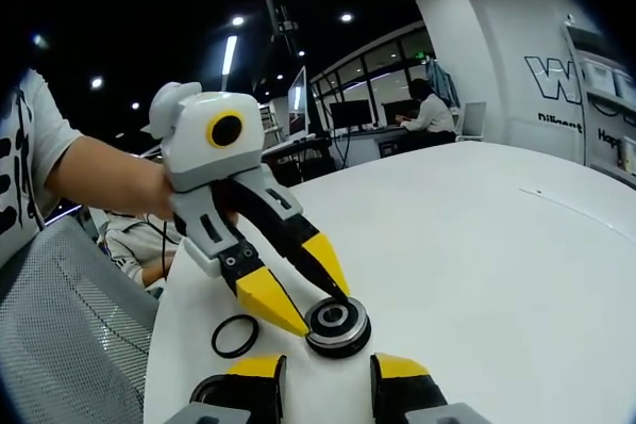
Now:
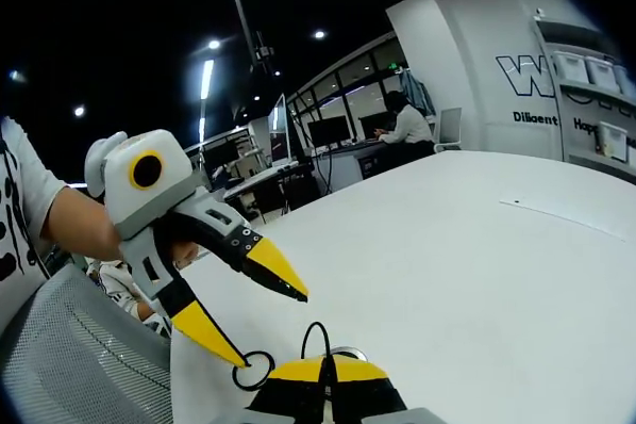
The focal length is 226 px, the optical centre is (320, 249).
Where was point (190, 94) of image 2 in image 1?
[212, 70]
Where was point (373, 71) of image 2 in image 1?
[400, 59]
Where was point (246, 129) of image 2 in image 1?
[267, 107]
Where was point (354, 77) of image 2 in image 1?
[380, 63]
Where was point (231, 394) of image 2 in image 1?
[207, 360]
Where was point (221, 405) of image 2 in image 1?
[195, 371]
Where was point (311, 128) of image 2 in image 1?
[332, 109]
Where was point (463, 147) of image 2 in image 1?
[485, 140]
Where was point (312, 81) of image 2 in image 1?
[336, 64]
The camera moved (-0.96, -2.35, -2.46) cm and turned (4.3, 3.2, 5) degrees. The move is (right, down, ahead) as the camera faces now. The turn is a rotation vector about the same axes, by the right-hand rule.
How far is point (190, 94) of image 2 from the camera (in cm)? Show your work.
Match in image 1: (212, 70)
Lens distortion: too large to triangulate
Depth by eye: about 265.8 cm
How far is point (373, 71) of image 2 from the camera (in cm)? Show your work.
Match in image 1: (400, 59)
Lens distortion: too large to triangulate
Depth by eye: about 276.2 cm
